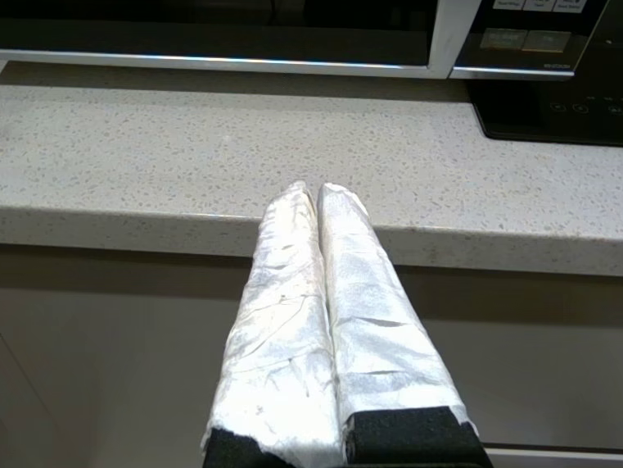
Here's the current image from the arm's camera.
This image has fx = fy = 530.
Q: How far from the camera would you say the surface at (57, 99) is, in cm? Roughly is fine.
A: 41cm
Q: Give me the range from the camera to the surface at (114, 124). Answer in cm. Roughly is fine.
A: 39cm
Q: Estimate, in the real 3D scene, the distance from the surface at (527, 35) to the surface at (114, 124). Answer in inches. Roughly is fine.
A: 12in
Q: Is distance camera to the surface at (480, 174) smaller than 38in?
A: Yes
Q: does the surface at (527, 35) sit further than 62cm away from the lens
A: No
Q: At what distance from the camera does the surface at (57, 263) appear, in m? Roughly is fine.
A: 0.35m
